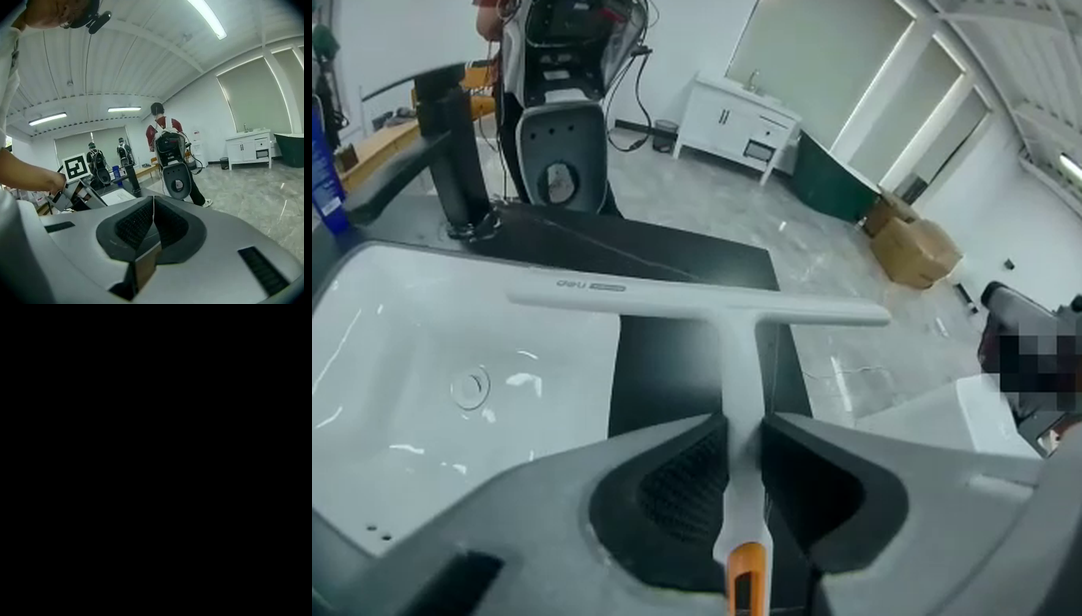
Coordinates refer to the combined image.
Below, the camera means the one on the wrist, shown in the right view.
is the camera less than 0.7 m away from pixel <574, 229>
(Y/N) Y
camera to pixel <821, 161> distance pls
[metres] 1.91 m
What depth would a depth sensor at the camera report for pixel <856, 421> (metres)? 1.03 m
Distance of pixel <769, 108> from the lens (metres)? 1.65 m
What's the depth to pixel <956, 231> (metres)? 2.70 m
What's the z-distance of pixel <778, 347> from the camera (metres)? 0.25 m
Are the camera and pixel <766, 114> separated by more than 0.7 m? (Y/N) Y
